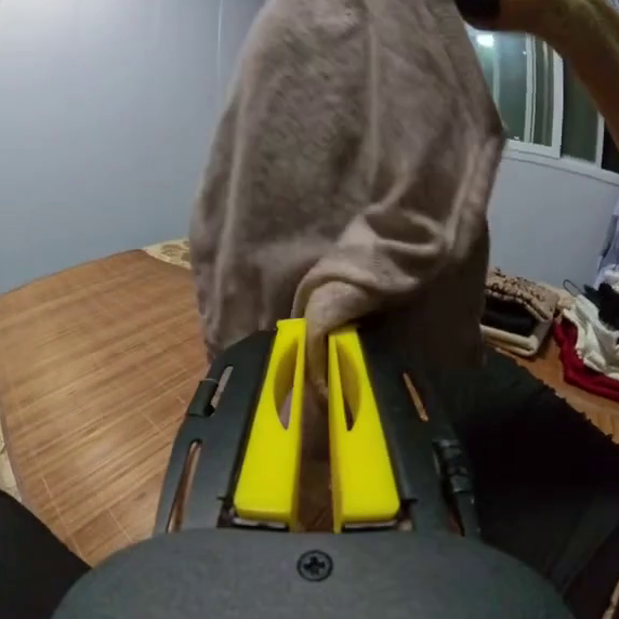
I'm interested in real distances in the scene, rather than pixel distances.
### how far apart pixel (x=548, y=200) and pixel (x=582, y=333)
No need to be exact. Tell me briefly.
The estimated distance from pixel (x=582, y=333) to pixel (x=548, y=200) is 196cm.

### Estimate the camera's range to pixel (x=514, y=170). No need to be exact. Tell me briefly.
Pixel (x=514, y=170) sits 218cm from the camera.

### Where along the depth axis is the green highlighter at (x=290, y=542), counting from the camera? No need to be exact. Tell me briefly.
There isn't a green highlighter in this view.

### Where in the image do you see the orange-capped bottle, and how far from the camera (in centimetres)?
This image doesn't seem to have an orange-capped bottle in it.

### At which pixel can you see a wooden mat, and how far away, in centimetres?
(x=83, y=361), 73cm

